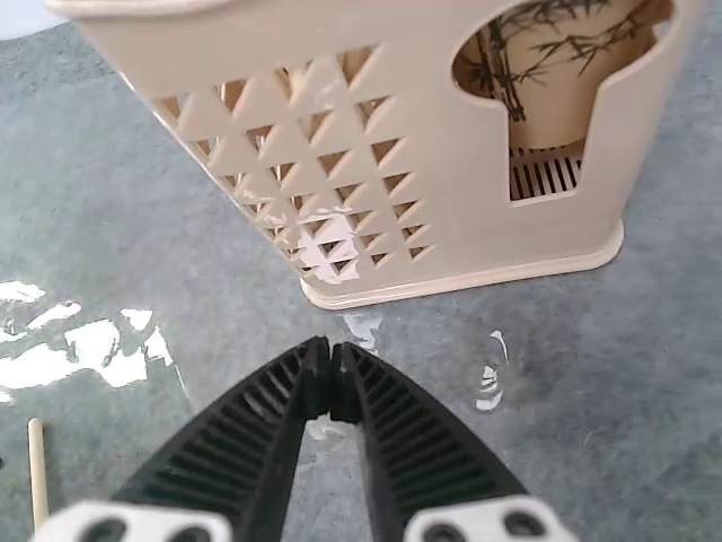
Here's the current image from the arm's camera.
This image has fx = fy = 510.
What distance separates the cup seen at (552, 78) from the basket seen at (373, 147)? ~5.0 centimetres
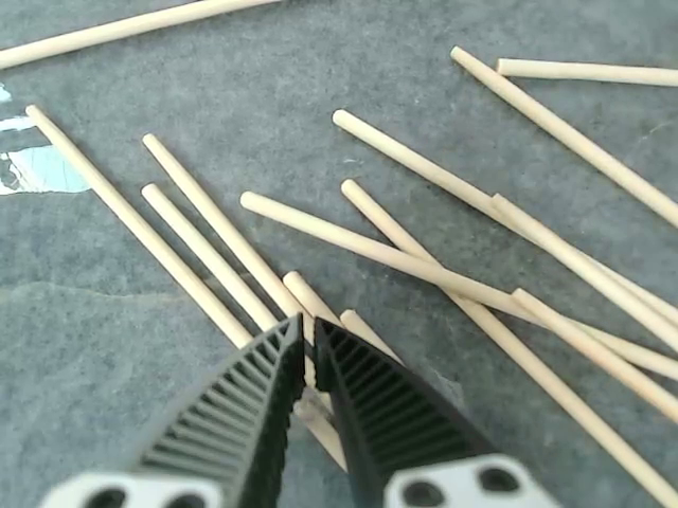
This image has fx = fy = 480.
What distance separates the point at (17, 486) from the grey felt mat seen at (96, 319)? ~5.2 centimetres
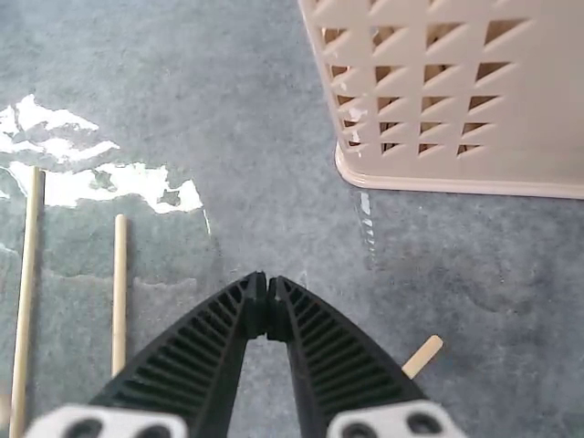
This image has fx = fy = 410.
What distance separates the basket seen at (456, 92) from the point at (256, 371)? ~14.2 centimetres
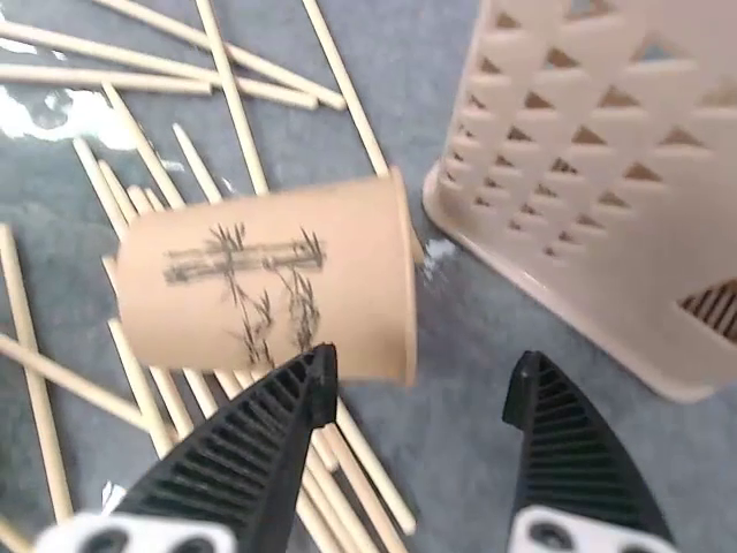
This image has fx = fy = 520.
What distance separates the point at (425, 110) from the basket seen at (599, 173)? ~12.8 centimetres
